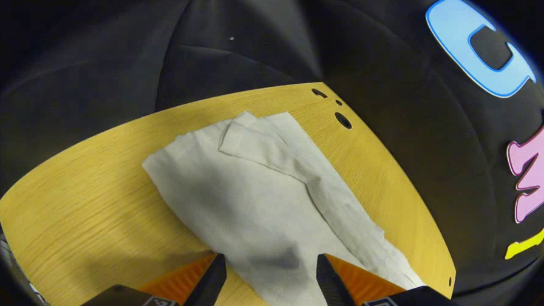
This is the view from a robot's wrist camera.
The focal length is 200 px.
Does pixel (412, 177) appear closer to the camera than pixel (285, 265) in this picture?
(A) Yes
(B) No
(B) No
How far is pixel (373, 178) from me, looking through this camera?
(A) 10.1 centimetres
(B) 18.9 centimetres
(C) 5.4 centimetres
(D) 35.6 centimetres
(D) 35.6 centimetres
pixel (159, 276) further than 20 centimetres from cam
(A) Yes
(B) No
(B) No
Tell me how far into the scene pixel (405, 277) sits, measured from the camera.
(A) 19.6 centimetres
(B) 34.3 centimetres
(A) 19.6 centimetres
